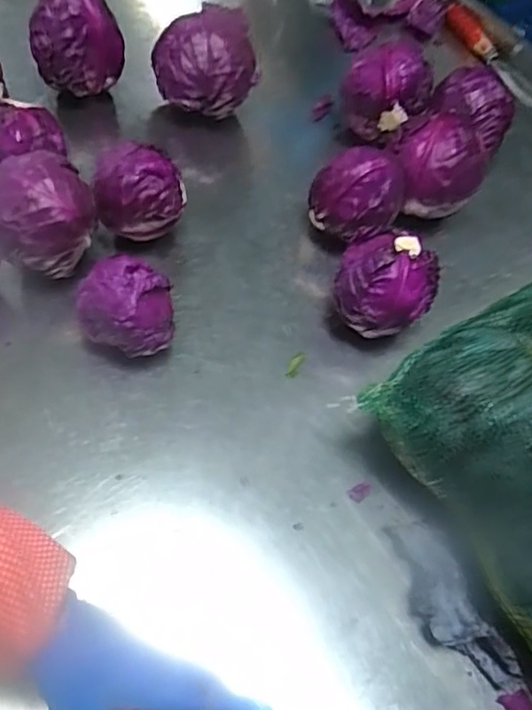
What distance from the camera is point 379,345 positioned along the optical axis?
0.69 metres

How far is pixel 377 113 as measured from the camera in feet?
2.63

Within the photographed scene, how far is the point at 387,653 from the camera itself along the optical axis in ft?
1.59

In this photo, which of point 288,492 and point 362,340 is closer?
point 288,492

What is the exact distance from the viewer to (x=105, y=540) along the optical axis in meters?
0.50

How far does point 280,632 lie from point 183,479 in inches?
6.55

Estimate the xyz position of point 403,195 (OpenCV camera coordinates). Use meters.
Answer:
(0.158, -0.181, 0.744)

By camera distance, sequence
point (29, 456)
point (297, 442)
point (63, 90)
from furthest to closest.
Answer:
point (63, 90) > point (297, 442) > point (29, 456)

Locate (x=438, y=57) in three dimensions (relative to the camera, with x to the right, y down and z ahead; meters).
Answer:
(0.260, -0.452, 1.025)

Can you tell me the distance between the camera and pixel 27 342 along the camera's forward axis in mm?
619

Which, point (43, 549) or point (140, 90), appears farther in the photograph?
point (140, 90)

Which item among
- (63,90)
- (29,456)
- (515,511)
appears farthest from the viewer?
(63,90)

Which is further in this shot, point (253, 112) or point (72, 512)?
point (253, 112)

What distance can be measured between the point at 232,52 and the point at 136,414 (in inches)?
19.08

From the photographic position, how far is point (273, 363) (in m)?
0.64

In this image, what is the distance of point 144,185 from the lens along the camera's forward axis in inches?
25.24

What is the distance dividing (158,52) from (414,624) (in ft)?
2.40

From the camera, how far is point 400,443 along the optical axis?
0.53 m

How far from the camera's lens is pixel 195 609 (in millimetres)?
487

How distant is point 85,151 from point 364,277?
0.46 metres

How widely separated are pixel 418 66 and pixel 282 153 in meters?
0.19

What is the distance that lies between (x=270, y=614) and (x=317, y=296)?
0.37m

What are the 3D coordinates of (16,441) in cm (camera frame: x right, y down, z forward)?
(-24.7, 8.5, 53.6)
